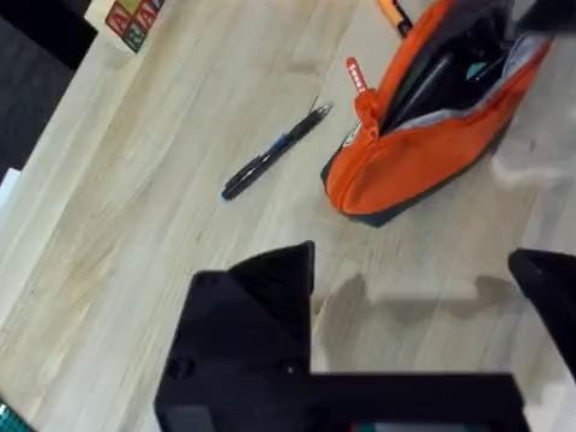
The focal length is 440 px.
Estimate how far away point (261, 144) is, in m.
0.453
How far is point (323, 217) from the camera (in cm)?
41.6
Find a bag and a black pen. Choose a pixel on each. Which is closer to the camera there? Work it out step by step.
Bag: pixel (439, 109), depth ≈ 32.8 cm
Black pen: pixel (250, 173), depth ≈ 43.8 cm
Depths: 32.8 < 43.8
Closer: bag
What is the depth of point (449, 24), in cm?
32.6
